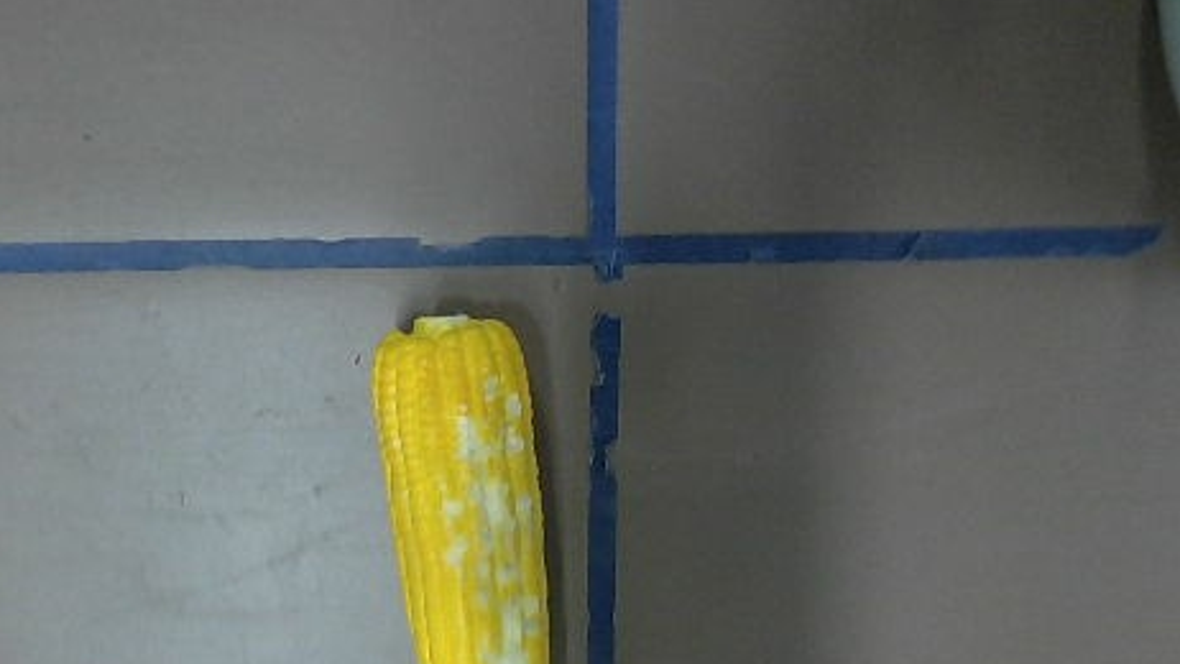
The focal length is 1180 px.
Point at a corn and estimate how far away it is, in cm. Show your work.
Location: (450, 376)
Edge pixels: (404, 585), (541, 569)
Apparent span = √((541 - 404)² + (585 - 569)²) = 138 px
True span ≈ 4.6 cm
Distance from the camera = focal length · true span / apparent span = 1180 · 4.6 / 138 = 39.3 cm
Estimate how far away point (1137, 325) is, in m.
0.39
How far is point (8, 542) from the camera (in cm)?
42.0
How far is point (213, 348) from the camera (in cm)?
39.9
